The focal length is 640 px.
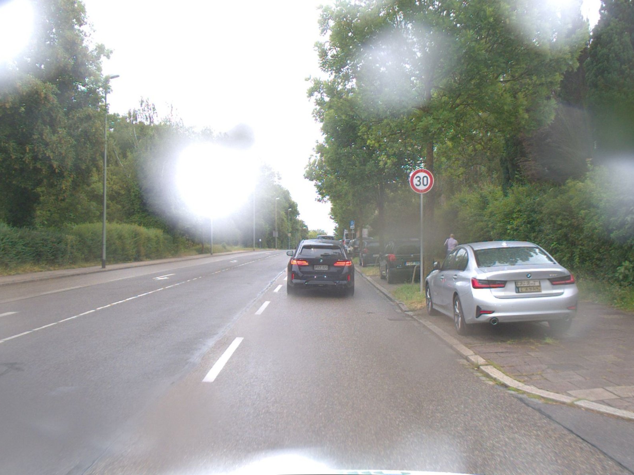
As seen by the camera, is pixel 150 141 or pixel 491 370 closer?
pixel 491 370

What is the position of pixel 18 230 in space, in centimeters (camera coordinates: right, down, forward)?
(-1410, -31, 3040)

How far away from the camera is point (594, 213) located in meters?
14.8

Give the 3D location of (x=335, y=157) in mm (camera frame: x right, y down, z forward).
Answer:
(818, -3470, 29165)

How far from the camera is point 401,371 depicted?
7773 mm

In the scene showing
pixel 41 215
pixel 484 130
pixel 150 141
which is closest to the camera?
pixel 484 130

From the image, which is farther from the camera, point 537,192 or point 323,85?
point 537,192

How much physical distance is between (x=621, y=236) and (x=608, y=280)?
1.39 metres

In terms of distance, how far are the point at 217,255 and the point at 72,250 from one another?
105ft

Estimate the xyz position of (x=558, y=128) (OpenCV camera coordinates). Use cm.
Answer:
(744, -318, 1954)

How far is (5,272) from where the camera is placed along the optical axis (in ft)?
89.6

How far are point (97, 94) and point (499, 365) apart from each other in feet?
101

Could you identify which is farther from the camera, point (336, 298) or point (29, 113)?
point (29, 113)

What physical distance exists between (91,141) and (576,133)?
2217cm

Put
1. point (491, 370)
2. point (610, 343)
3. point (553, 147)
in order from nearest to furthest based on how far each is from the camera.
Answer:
point (491, 370) < point (610, 343) < point (553, 147)

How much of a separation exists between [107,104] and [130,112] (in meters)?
25.2

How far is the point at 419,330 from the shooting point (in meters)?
11.1

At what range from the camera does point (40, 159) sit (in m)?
28.5

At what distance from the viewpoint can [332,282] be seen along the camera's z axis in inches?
662

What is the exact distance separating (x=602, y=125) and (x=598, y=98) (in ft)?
5.04

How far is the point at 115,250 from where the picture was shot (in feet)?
136

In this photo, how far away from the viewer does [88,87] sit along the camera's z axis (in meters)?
34.7

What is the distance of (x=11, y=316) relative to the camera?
41.0 ft
